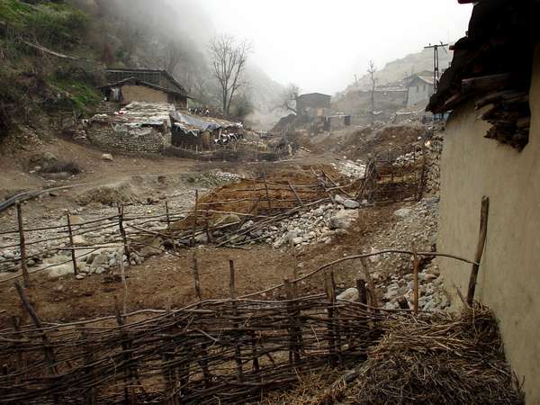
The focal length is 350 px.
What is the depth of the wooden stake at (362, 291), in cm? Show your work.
Edge pixels: (360, 278), (363, 304)
Real size ≈ 24.8 cm
Size in pixels = √((363 - 360)² + (304 - 278)²) = 26 px
Depth = focal length · real size / size in pixels = 350 · 24.8 / 26 = 333.8 cm
